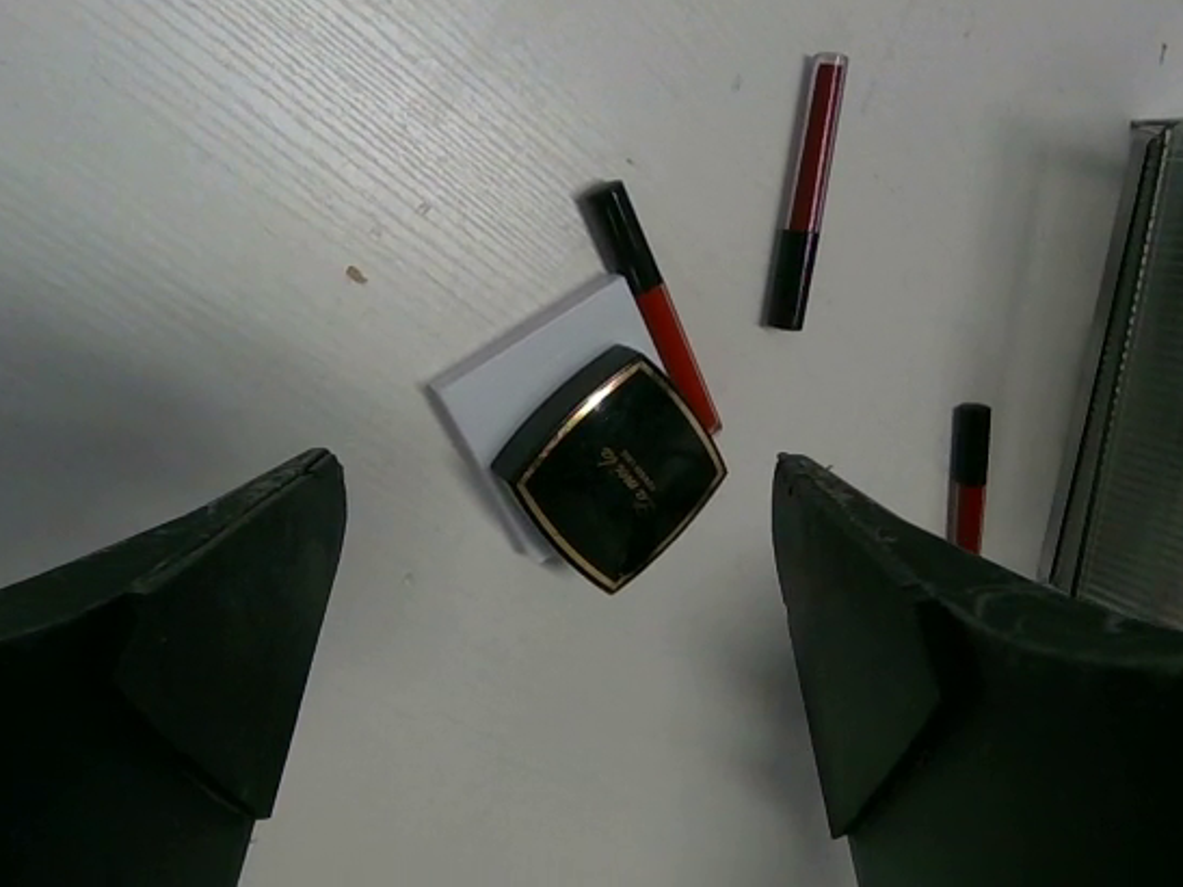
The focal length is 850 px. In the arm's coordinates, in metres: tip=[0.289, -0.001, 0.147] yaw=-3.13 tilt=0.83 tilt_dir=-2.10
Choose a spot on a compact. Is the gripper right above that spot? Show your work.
Compact: at (613, 466)
Where the gripper would land: (356, 353)
Error right in the image ~ 0.075 m
Error up in the image ~ -0.039 m
Image right, in the arm's axes = (cos(yaw), sin(yaw)) = (cos(-3.13), sin(-3.13)) = (-1.000, -0.012)
Image up, in the arm's axes = (-sin(yaw), cos(yaw)) = (0.012, -1.000)
Move = error right * image right + error up * image up = 0.075 * (-1.000, -0.012) + (-0.039) * (0.012, -1.000) = (-0.075, 0.038) m
Goal = tip + move = (0.289, -0.001) + (-0.075, 0.038) = (0.214, 0.037) m
Distance to move = sqrt((-0.075)**2 + 0.038**2) = 0.084 m
Lined up (within 0.02 m)? 0.084 >= 0.02, so no
